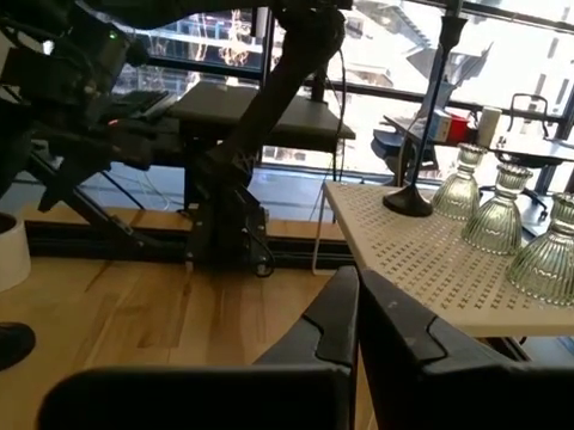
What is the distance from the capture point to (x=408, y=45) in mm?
3186

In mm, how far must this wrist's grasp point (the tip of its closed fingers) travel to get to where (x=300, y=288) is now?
480

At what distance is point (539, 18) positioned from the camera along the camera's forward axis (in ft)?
10.31

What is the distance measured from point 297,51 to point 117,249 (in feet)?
1.27

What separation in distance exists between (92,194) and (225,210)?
0.19m

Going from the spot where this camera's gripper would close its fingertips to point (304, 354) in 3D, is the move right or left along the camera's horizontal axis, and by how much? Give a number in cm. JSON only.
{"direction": "left", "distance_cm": 1.9}

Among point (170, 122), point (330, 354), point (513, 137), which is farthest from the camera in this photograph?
point (513, 137)

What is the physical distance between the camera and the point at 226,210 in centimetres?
58.9

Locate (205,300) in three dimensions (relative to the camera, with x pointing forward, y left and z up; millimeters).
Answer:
(531, 108, -115)

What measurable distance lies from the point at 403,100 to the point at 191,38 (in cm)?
181.5

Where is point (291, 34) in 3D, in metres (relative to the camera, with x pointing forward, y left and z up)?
(0.544, -0.007, 0.254)

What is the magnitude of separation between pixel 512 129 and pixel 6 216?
3.90 m

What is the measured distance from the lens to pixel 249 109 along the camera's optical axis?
578mm

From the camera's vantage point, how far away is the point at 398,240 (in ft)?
1.34

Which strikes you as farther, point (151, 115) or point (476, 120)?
point (476, 120)

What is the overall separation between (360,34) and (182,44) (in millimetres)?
1427

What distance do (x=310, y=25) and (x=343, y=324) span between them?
54.1 cm

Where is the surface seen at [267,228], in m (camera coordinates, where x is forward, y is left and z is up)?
(0.711, 0.034, -0.025)

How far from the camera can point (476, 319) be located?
29.4 cm

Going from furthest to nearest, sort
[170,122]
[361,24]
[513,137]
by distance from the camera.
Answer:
1. [361,24]
2. [513,137]
3. [170,122]

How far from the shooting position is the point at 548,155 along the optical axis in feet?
7.29

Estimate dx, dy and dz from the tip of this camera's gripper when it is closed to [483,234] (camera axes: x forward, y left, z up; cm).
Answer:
(30.8, -20.0, -0.4)

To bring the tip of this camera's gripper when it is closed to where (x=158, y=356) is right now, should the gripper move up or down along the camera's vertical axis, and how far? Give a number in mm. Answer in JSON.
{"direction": "down", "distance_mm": 135}

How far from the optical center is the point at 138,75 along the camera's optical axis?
10.489 feet

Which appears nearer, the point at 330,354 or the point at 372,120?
the point at 330,354

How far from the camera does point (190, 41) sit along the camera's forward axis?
3.10 m

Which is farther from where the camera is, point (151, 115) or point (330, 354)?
point (151, 115)
